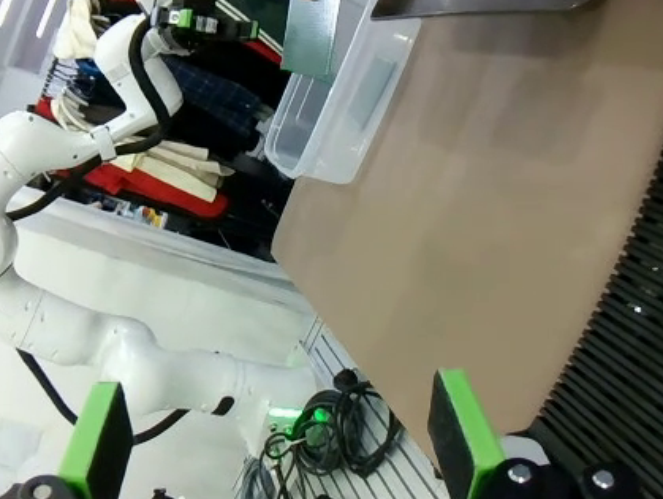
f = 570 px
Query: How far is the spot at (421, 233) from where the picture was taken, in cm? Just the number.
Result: 68.2
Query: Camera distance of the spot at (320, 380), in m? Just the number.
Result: 1.042
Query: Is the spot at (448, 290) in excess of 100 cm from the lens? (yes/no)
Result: no
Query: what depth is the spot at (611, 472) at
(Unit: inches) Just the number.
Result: 4.1
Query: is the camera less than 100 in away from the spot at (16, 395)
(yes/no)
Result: yes
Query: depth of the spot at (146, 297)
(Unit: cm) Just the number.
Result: 195.3
